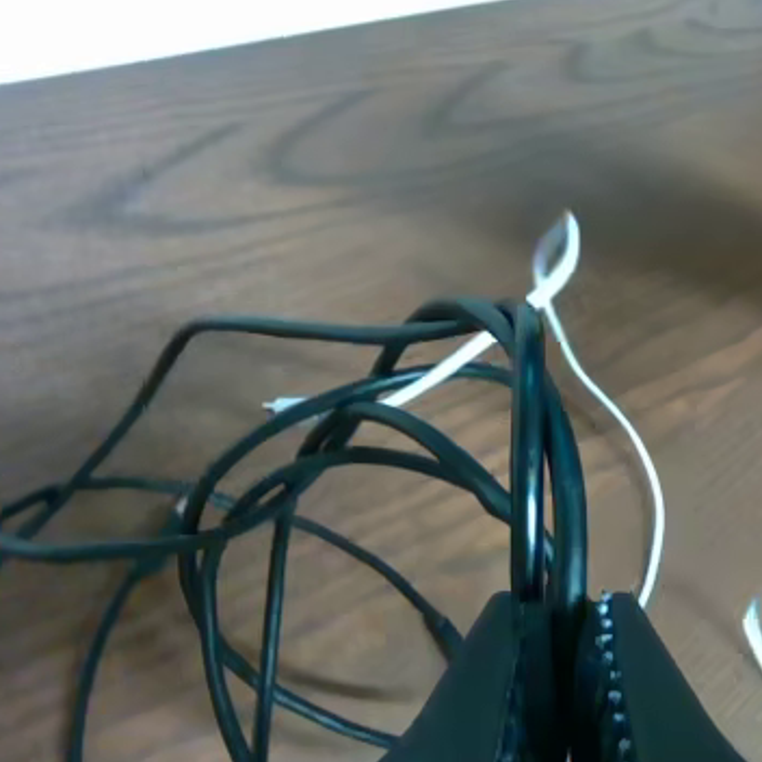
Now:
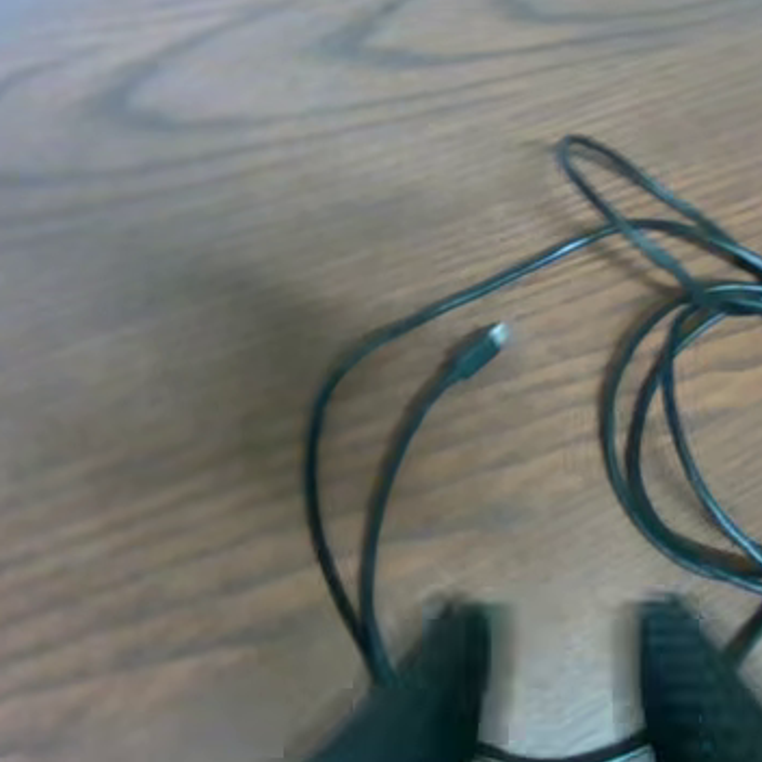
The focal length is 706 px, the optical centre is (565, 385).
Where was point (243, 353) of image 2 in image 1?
out of view
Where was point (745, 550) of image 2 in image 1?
hidden
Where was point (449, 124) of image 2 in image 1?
[219, 286]
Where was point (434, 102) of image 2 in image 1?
[202, 266]
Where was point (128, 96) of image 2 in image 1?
out of view
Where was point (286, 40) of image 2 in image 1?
[31, 209]
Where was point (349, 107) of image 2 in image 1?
[107, 275]
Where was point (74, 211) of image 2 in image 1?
out of view
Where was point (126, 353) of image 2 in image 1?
out of view
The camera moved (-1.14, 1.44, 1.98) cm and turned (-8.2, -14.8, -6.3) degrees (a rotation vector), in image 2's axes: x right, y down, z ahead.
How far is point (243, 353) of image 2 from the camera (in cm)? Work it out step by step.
Match in image 1: out of view, so can't triangulate
Estimated depth ≈ 28.1 cm
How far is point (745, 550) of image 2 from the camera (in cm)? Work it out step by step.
Match in image 1: hidden, so can't triangulate
Estimated depth ≈ 27.1 cm
